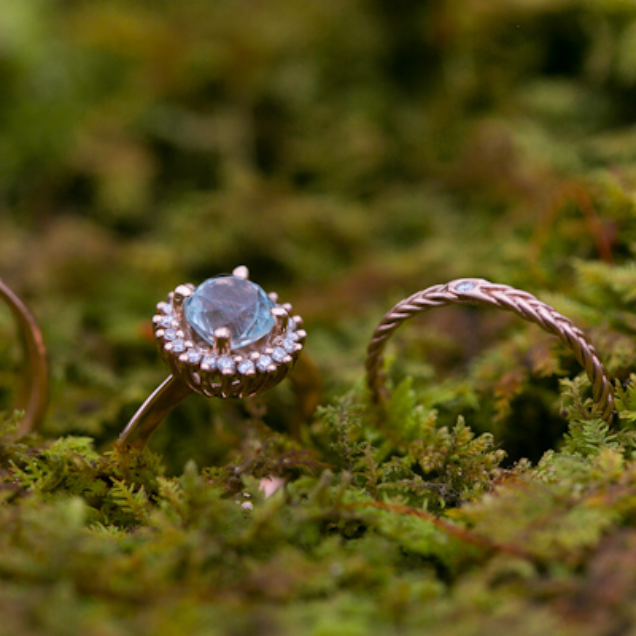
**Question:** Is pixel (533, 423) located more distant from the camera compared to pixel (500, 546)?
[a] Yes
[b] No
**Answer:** [a] Yes

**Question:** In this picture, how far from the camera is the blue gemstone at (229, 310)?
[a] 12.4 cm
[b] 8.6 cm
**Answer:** [b] 8.6 cm

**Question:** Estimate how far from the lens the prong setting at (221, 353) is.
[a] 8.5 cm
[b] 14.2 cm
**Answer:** [a] 8.5 cm

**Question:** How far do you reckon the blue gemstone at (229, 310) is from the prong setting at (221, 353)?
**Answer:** 0.4 cm

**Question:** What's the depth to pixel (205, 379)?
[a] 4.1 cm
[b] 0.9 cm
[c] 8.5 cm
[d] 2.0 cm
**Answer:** [c] 8.5 cm

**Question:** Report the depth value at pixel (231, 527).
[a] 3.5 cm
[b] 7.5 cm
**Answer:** [b] 7.5 cm

